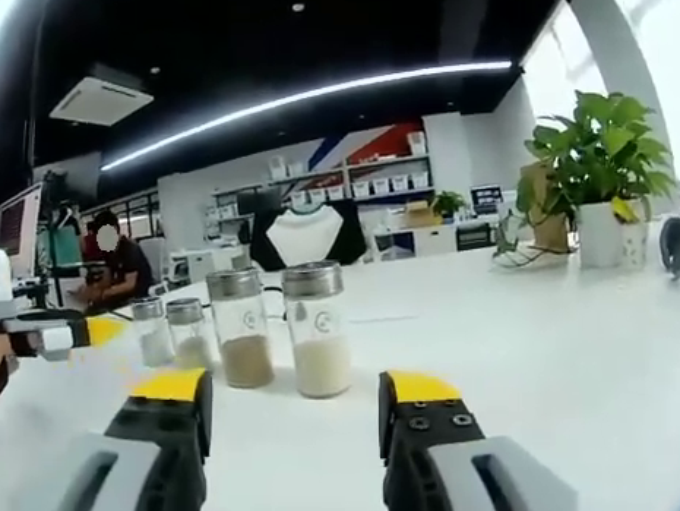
Prompt: Which is at a greater distance from the camera, pixel (378, 185) or pixel (299, 413)? Tell me briefly.
Response: Pixel (378, 185), I'd say.

Prompt: Estimate the distance between the camera and pixel (209, 316). (Unit: cm) Tell me briefly.
Response: About 60.6 cm from the camera.

Prompt: Give me the range from the camera to pixel (236, 65). (Unit: cm) Tell me briefly.
Response: 274.9 cm or so.

